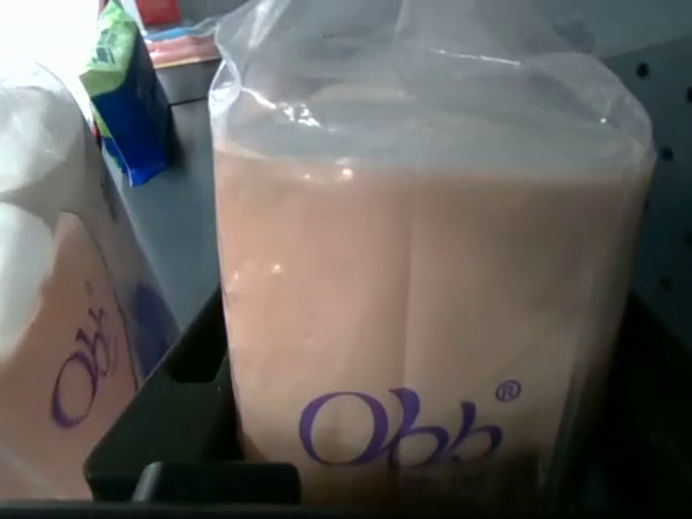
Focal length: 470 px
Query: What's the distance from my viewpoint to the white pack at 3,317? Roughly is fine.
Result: 12 cm, roughly.
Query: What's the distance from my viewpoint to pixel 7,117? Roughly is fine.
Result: 17 cm, roughly.
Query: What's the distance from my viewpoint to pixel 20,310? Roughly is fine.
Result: 12 cm, roughly.
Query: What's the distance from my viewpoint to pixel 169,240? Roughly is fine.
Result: 43 cm, roughly.
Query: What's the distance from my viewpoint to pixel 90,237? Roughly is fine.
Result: 17 cm, roughly.
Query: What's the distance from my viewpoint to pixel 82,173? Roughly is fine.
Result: 18 cm, roughly.
